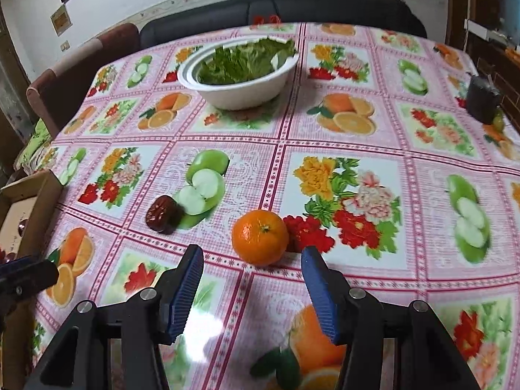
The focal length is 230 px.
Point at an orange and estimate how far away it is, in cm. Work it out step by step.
Position in the image: (260, 234)
Edge pixels: (232, 227), (286, 246)
Apparent span = √((286 - 232)² + (246 - 227)²) = 57 px
Actual span ≈ 3.5 cm
Distance from the camera = focal length × actual span / apparent span = 230 × 3.5 / 57 = 14.1 cm
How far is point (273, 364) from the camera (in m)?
0.104
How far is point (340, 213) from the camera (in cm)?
16.0
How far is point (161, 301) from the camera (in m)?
0.072
